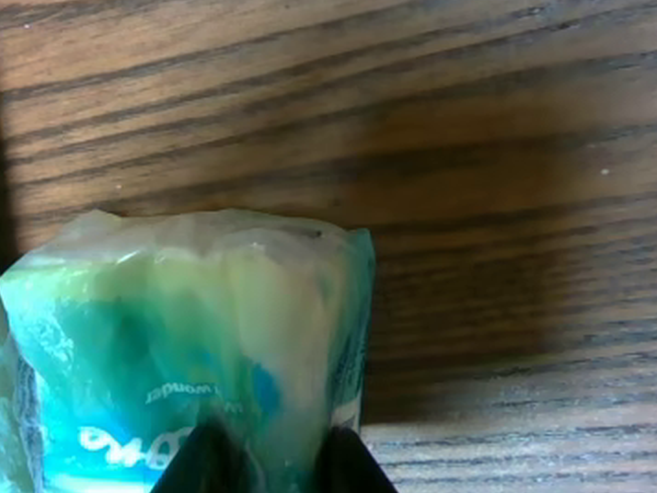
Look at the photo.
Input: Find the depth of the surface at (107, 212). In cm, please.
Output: 10.3 cm.
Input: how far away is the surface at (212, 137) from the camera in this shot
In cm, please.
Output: 9.7 cm.
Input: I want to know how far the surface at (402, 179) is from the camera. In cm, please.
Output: 9.4 cm.
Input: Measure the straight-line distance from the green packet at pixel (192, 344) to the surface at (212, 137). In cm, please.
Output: 3.4 cm.
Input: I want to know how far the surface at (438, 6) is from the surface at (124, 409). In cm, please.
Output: 7.6 cm.
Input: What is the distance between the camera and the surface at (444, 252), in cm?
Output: 9.6 cm.
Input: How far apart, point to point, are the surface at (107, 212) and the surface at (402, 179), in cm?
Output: 5.1 cm.
